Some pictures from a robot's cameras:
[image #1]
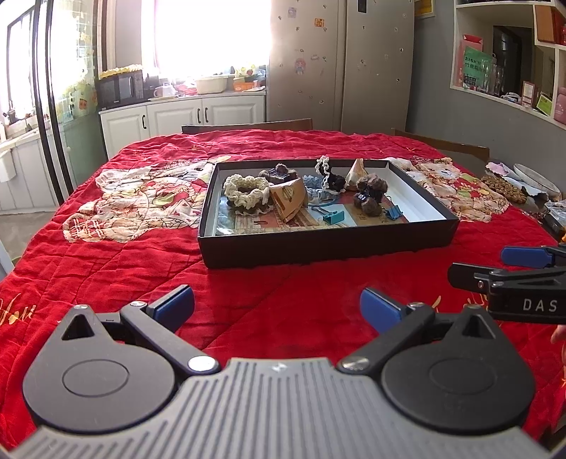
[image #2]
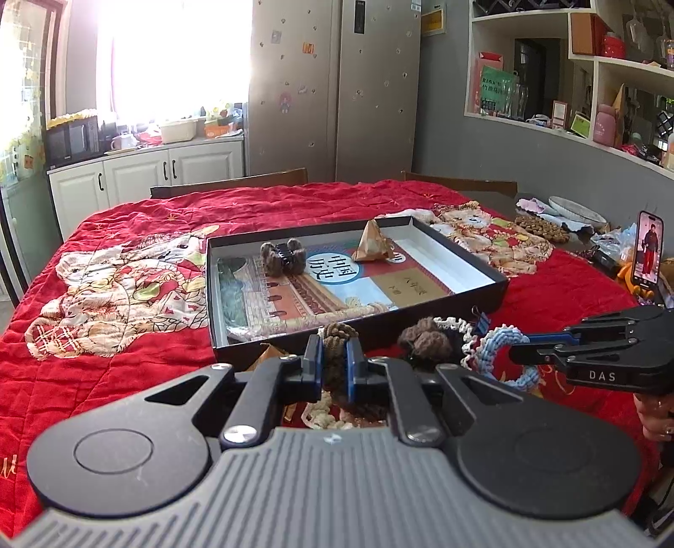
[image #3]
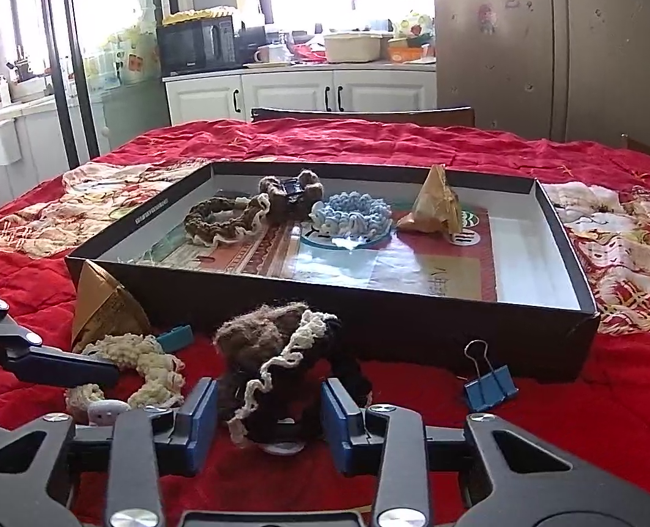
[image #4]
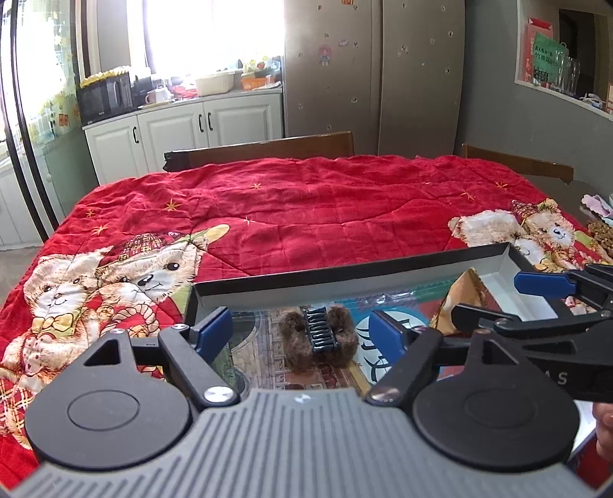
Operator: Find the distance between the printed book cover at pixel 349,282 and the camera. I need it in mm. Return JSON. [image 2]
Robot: {"answer_mm": 381}
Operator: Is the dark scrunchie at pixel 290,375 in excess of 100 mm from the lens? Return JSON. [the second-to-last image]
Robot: {"answer": true}
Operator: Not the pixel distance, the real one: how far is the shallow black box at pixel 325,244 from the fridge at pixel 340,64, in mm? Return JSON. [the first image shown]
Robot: {"answer_mm": 1471}
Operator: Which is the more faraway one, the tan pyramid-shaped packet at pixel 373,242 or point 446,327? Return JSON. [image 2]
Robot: {"answer": "tan pyramid-shaped packet at pixel 373,242"}
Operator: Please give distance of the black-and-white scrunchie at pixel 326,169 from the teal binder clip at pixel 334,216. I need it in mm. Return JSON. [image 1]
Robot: {"answer_mm": 74}
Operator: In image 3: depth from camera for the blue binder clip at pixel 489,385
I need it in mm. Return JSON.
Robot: {"answer_mm": 206}
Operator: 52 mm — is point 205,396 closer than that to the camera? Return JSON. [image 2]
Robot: {"answer": false}
